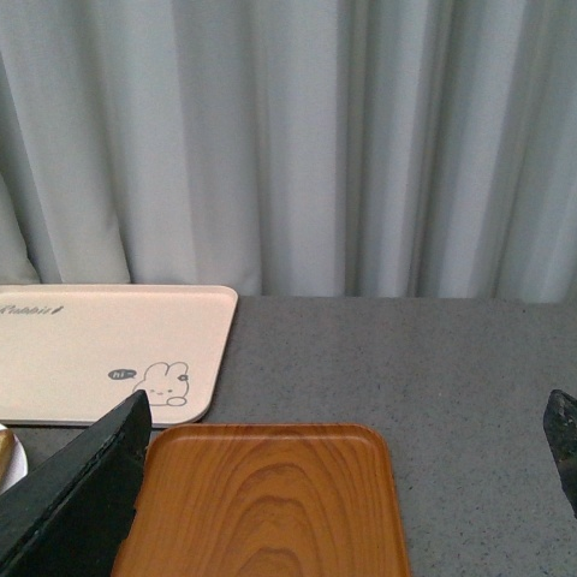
Operator: The orange tray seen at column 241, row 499: nearer than 14 cm to the end effector's fingertips?
Robot: No.
